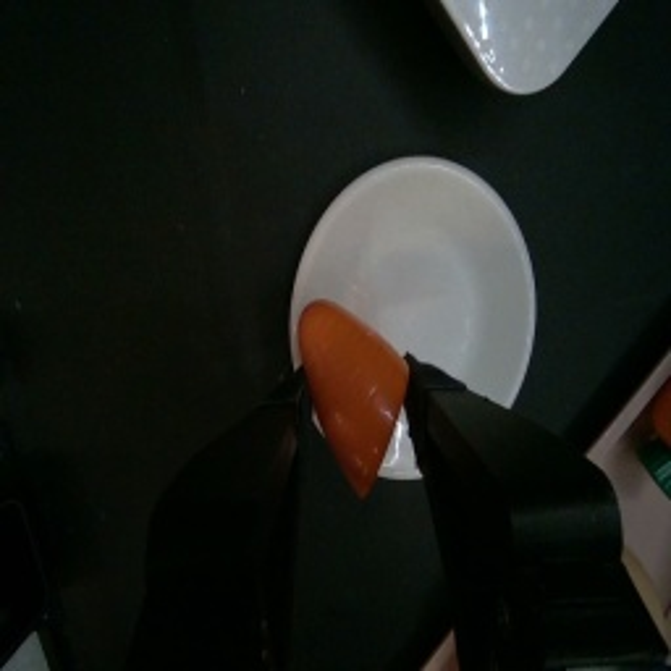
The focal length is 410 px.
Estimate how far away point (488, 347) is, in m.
0.18
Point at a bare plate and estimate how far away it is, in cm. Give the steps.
Pixel: (475, 263)
Opposite edges: (308, 251), (532, 293)
Apparent size = sqrt((532 - 308)^2 + (293 - 251)^2) = 228 px
Real size ≈ 9.6 cm
Depth = focal length * real size / apparent size = 410 * 9.6 / 228 = 17.3 cm
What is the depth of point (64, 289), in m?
0.17
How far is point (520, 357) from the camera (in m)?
0.18
